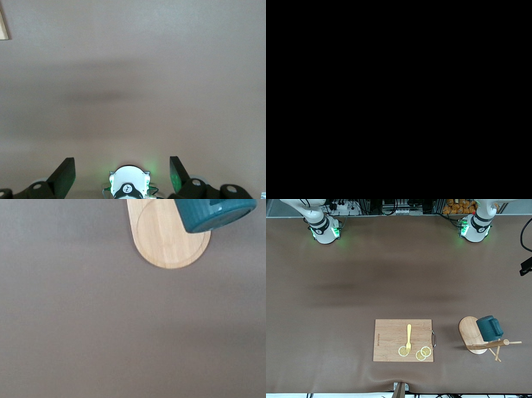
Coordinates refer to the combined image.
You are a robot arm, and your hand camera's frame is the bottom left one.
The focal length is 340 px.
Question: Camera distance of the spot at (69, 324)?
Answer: 0.62 metres

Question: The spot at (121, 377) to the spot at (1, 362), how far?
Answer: 0.23 metres

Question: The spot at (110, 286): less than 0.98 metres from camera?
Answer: yep

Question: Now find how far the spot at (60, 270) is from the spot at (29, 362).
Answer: 0.19 metres

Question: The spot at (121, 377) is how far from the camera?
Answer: 0.64 metres

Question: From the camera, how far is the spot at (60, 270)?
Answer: 0.61 metres

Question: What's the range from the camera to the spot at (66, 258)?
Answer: 0.60 metres

